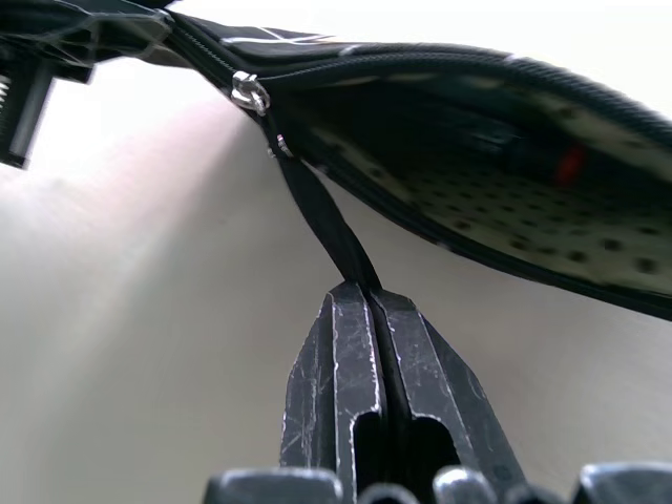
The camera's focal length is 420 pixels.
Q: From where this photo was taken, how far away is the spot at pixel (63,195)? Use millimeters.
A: 201 mm.
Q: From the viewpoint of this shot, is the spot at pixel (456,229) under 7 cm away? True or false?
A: False.
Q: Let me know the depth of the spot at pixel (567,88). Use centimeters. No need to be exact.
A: 7 cm.
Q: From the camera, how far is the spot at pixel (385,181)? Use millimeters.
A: 112 mm.
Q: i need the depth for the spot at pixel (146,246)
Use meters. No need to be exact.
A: 0.18 m.
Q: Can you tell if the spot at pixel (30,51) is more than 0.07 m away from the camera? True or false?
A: True.
